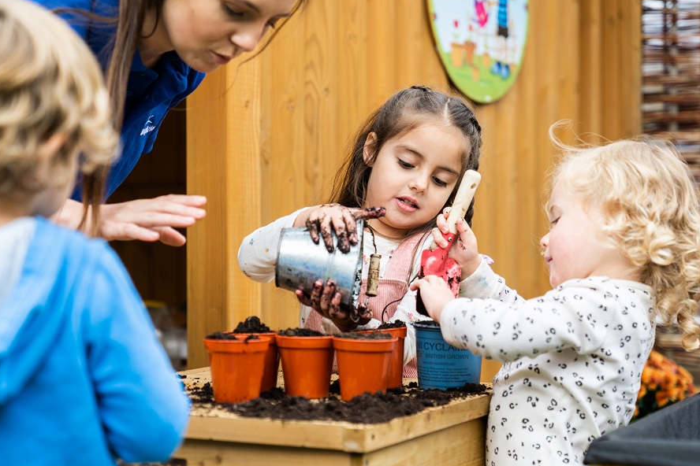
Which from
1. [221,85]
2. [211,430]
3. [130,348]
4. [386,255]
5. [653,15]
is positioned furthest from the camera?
[653,15]

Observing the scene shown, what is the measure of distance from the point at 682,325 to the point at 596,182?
314mm

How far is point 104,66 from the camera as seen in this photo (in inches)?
58.1

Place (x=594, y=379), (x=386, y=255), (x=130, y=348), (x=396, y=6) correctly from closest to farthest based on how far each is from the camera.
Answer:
(x=130, y=348)
(x=594, y=379)
(x=386, y=255)
(x=396, y=6)

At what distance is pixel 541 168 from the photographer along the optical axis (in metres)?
4.24

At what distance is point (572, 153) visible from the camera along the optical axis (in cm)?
206

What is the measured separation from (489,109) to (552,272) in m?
2.24

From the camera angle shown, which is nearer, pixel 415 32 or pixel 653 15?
pixel 415 32

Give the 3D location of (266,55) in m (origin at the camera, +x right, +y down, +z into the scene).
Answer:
(-0.24, -0.52, 2.55)

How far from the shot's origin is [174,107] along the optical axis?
2.04 metres

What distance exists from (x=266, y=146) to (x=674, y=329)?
3001mm

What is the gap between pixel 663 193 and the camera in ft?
5.18

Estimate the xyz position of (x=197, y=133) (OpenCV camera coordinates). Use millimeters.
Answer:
(-422, -276, 2432)

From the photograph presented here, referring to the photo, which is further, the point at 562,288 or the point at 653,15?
the point at 653,15

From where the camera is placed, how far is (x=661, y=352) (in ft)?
15.2

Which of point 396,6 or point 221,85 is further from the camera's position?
point 396,6

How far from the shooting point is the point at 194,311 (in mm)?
2472

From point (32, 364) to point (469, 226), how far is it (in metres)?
1.12

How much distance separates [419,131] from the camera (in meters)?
2.00

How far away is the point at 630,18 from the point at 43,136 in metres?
4.45

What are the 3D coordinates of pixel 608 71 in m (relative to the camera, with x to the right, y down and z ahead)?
(1.44, -0.90, 4.87)

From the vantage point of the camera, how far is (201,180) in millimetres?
2434

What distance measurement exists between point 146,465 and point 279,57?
156 centimetres
